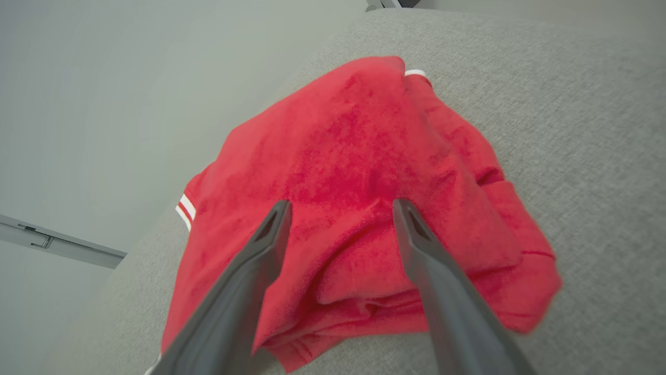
<question>Report the depth value at the garment at column 354, row 155. Tell me briefly.</question>
<answer>Estimated at 10.4 centimeters.</answer>
<question>I'd like the distance from the camera to the surface at column 280, row 52. Answer in a sentence.</question>
<answer>The depth is 57.2 centimeters.</answer>
<question>Compute the depth of the surface at column 597, row 212 in camera coordinates. Answer in a sentence.</question>
<answer>It's 9.0 centimeters away.</answer>
<question>Guess how far the surface at column 609, row 203 is from the lens. Tell me briefly.</question>
<answer>About 8.8 centimeters.</answer>
<question>Camera distance of the surface at column 231, row 220? Tell me briefly.</question>
<answer>Roughly 13.0 centimeters from the viewpoint.</answer>
<question>Estimate the distance between the camera and the surface at column 511, row 255. Answer in a sentence.</question>
<answer>The camera is 8.1 centimeters from the surface at column 511, row 255.</answer>
